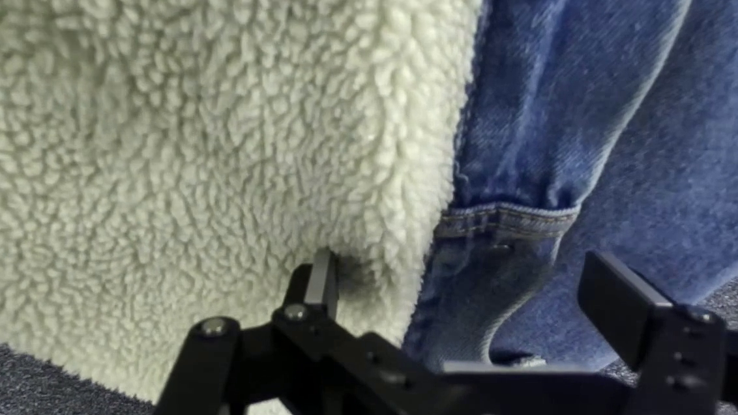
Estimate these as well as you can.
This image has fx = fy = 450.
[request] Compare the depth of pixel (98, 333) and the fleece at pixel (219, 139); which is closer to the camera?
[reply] The fleece at pixel (219, 139).
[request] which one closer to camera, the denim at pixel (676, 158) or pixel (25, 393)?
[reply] The denim at pixel (676, 158).
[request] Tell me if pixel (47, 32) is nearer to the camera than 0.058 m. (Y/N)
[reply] N.
